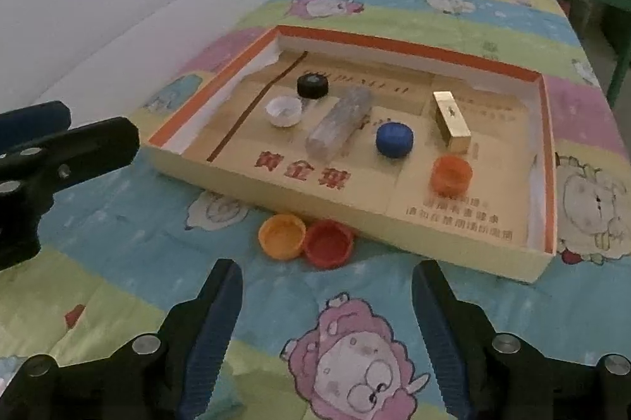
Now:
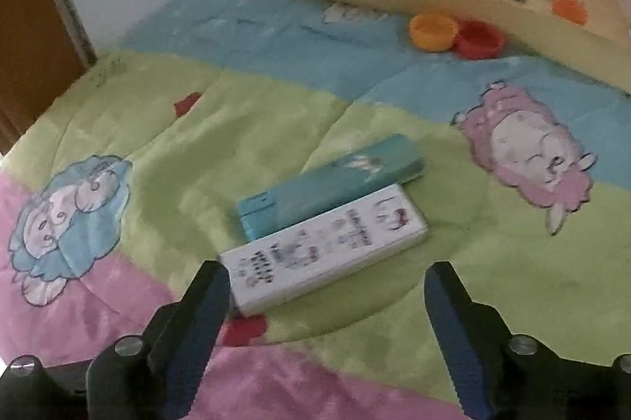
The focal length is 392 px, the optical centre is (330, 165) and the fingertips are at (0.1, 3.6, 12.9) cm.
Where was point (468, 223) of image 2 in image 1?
out of view
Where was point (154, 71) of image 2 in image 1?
[50, 273]
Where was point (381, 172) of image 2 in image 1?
[207, 408]
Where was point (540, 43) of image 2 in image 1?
[395, 242]
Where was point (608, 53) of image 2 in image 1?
[469, 250]
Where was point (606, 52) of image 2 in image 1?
[467, 248]
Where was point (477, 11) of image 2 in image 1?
[328, 212]
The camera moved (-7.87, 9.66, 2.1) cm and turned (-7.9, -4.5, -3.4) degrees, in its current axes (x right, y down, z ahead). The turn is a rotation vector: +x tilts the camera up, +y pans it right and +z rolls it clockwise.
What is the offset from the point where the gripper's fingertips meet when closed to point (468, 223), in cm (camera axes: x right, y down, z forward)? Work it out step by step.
In image 1: out of view, so can't triangulate
Estimated depth ≈ 15.6 cm
Right of the camera ≈ 5.8 cm
Down from the camera ≈ 2.5 cm
Offset = (right, down, depth) - fingertips = (5.8, 2.5, 15.6) - (0.1, 3.6, 12.9) = (5.7, -1.1, 2.7) cm
Is that point where the fingertips would close? no
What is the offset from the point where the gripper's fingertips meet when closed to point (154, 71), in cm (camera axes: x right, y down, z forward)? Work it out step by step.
In image 1: (50, 273)
Lens distortion: too large to triangulate
Estimated depth ≈ 23.4 cm
Right of the camera ≈ -11.6 cm
Down from the camera ≈ -6.2 cm
Offset = (right, down, depth) - fingertips = (-11.6, -6.2, 23.4) - (0.1, 3.6, 12.9) = (-11.7, -9.8, 10.5) cm
Is that point where the fingertips would close? no
